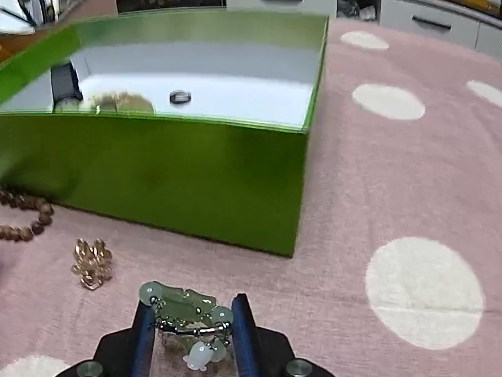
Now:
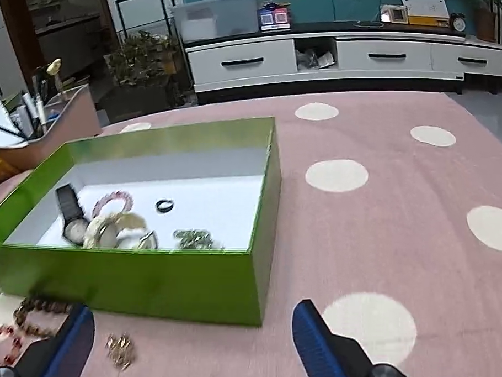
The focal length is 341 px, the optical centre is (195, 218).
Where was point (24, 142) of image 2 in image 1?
[31, 29]
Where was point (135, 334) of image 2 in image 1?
[117, 245]
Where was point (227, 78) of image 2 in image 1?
hidden
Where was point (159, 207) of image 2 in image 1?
[174, 98]
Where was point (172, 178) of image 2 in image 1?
[194, 72]
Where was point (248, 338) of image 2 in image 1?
[272, 270]
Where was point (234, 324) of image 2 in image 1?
[254, 250]
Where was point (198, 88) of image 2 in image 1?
hidden
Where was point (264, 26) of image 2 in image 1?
out of view
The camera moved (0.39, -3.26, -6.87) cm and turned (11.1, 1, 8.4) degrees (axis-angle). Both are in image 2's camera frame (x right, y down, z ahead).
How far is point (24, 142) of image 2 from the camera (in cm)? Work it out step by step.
Match in image 1: (31, 29)
Lens distortion: too large to triangulate
Depth ≈ 51.7 cm
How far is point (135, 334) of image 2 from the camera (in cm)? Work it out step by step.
Match in image 1: (117, 245)
Lens distortion: too large to triangulate
Depth ≈ 25.0 cm
